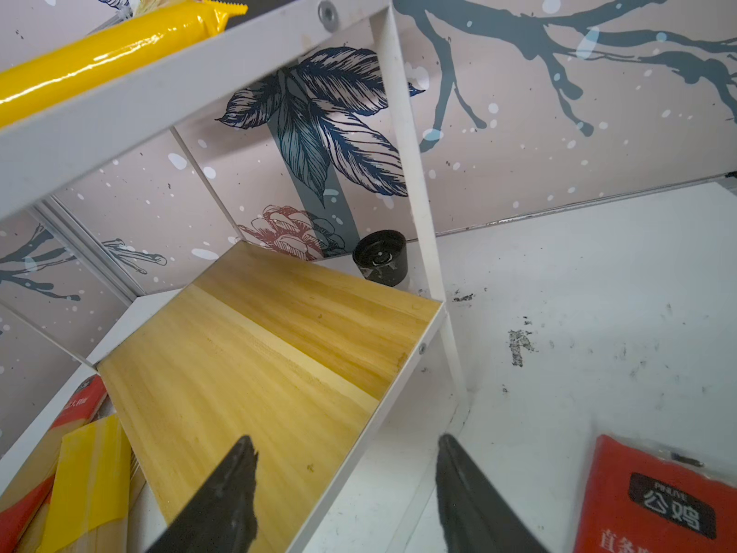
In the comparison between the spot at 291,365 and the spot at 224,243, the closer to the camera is the spot at 291,365.
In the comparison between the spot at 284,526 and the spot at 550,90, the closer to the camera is the spot at 284,526.
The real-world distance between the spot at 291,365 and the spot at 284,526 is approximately 91 millimeters.
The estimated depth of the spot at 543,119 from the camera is 457 millimeters.
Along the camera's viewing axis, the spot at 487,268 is 460 millimeters out.
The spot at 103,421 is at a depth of 398 millimeters.
